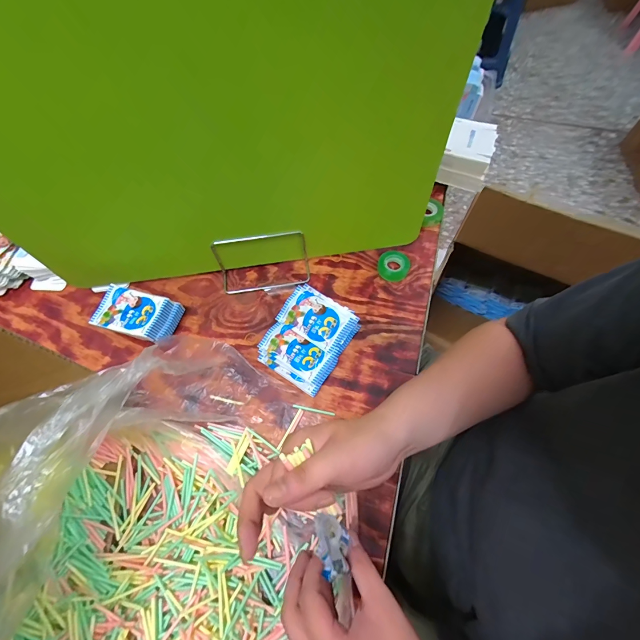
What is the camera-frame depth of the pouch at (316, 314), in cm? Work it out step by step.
Edge pixels: (286, 300), (350, 338)
Real size parallel to the image plane ≈ 11.2 cm
Size in the image = √((350 − 286)² + (338 − 300)²) = 74 px
Focal length ≈ 330 px
Depth = focal length × real size / size in the image = 330 × 11.2 / 74 = 49.9 cm
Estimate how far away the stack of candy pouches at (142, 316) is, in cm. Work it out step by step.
Edge pixels: (100, 302), (177, 326)
Real size parallel to the image plane ≈ 12.8 cm
Size in the image = √((177 − 100)² + (326 − 302)²) = 81 px
Depth = focal length × real size / size in the image = 330 × 12.8 / 81 = 52.1 cm
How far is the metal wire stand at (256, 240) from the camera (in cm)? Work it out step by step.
Edge pixels: (220, 269), (308, 258)
Real size parallel to the image plane ≈ 14.3 cm
Size in the image = √((308 − 220)² + (269 − 258)²) = 89 px
Depth = focal length × real size / size in the image = 330 × 14.3 / 89 = 53.0 cm
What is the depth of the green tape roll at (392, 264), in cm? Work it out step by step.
Edge pixels: (377, 266), (411, 266)
Real size parallel to the image plane ≈ 5.8 cm
Size in the image = 411 − 377 = 34 px
Depth = focal length × real size / size in the image = 330 × 5.8 / 34 = 56.3 cm
